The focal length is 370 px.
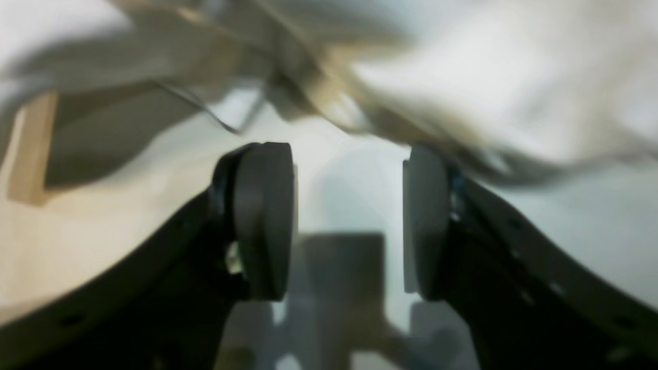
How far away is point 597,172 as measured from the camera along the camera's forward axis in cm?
13.6

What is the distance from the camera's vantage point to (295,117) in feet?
0.506

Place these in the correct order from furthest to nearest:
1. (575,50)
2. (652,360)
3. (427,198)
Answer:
1. (575,50)
2. (427,198)
3. (652,360)

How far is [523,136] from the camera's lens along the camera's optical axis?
133 mm

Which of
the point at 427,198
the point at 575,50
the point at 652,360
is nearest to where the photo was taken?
the point at 652,360

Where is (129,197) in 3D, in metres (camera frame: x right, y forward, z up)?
(-0.080, 0.161, -0.005)

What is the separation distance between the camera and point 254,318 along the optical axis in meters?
0.152

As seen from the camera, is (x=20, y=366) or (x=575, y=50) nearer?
(x=20, y=366)

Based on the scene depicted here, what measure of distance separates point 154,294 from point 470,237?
5.9 centimetres

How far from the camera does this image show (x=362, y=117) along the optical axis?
14.7 cm

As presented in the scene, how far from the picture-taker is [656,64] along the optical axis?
0.130 m

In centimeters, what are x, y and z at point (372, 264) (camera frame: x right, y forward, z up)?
(1.8, 14.7, -3.2)

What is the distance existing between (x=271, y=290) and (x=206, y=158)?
83 mm

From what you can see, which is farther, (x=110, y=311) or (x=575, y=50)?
(x=575, y=50)

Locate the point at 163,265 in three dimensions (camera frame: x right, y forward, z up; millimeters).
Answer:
(-29, 69, -14)

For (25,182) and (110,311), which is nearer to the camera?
(110,311)

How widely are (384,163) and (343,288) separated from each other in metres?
0.052

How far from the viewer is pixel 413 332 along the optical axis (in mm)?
143

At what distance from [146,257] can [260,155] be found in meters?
0.032

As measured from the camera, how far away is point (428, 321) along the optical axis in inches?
5.62

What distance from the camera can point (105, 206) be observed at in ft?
0.531

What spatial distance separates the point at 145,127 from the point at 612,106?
186mm

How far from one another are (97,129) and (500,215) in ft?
0.528
